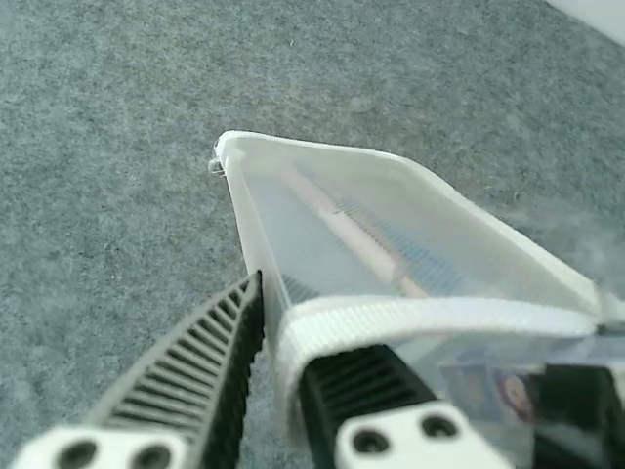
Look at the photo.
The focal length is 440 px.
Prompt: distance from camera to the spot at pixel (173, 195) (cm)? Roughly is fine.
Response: 29 centimeters.

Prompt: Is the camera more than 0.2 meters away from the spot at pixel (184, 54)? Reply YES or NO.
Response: YES

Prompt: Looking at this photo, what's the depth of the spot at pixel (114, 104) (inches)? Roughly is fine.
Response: Around 12 inches.

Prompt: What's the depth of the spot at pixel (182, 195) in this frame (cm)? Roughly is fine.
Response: The spot at pixel (182, 195) sits about 29 centimeters away.

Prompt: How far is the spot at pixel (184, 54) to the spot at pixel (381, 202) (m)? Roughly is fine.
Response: They're about 0.19 meters apart.

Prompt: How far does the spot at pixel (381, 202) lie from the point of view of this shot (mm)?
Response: Somewhere near 263 millimeters.

